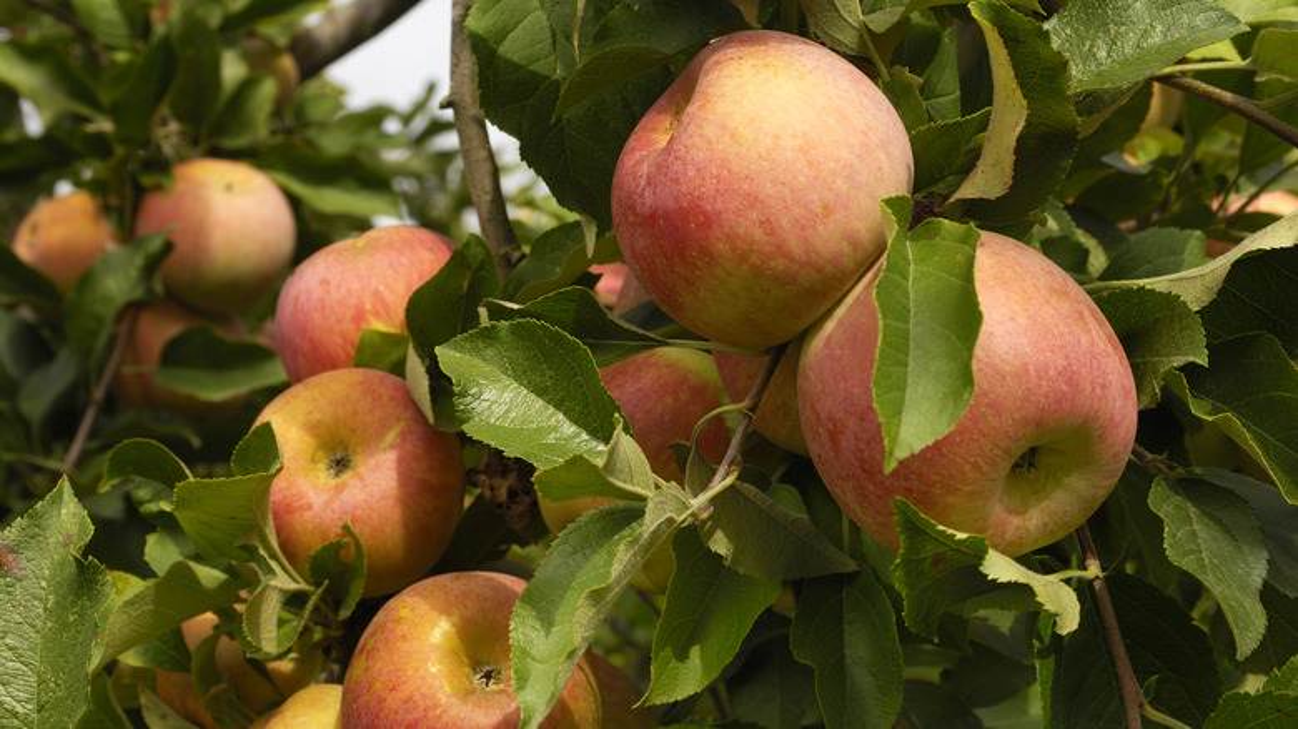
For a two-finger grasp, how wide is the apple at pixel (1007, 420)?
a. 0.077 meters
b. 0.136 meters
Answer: a
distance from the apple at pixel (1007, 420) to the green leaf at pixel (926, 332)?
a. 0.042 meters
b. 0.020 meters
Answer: a
